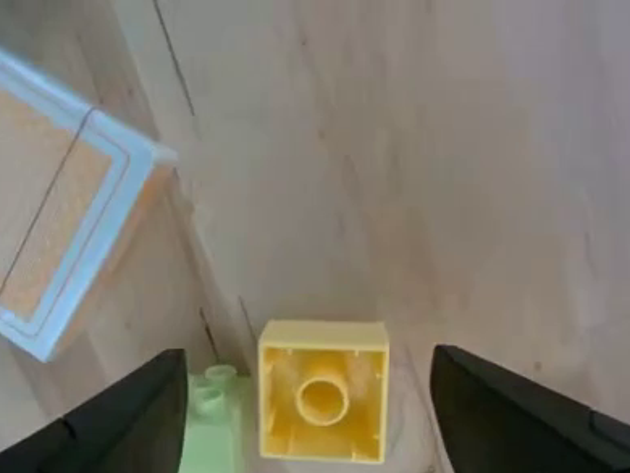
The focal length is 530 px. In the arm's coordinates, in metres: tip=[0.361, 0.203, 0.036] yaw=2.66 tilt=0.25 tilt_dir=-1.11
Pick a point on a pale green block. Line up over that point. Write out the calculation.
Pale green block: at (210, 444)
Where the gripper would land: (330, 345)
Error right in the image ≈ -0.027 m
Error up in the image ≈ -0.024 m
Image right, in the arm's axes = (cos(yaw), sin(yaw)) = (cos(2.66), sin(2.66)) = (-0.886, 0.463)
Image up, in the arm's axes = (-sin(yaw), cos(yaw)) = (-0.463, -0.886)
Move = error right × image right + error up × image up = -0.027 × (-0.886, 0.463) + (-0.024) × (-0.463, -0.886) = (0.035, 0.009) m
New position = tip + move = (0.361, 0.203) + (0.035, 0.009) = (0.396, 0.212) m
Length of the move = √(0.035² + 0.009²) = 0.036 m
Lined up to begin with (within 0.02 m)? 0.036 ≥ 0.02, so no
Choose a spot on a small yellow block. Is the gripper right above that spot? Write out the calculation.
Small yellow block: at (322, 393)
Where the gripper would land: (330, 345)
Error right in the image ≈ -0.002 m
Error up in the image ≈ -0.012 m
Image right, in the arm's axes = (cos(yaw), sin(yaw)) = (cos(2.66), sin(2.66)) = (-0.886, 0.463)
Image up, in the arm's axes = (-sin(yaw), cos(yaw)) = (-0.463, -0.886)
Move = error right × image right + error up × image up = -0.002 × (-0.886, 0.463) + (-0.012) × (-0.463, -0.886) = (0.007, 0.010) m
New position = tip + move = (0.361, 0.203) + (0.007, 0.010) = (0.368, 0.213) m
Length of the move = √(0.007² + 0.010²) = 0.012 m
Lined up (within 0.02 m)? 0.012 < 0.02, so yes
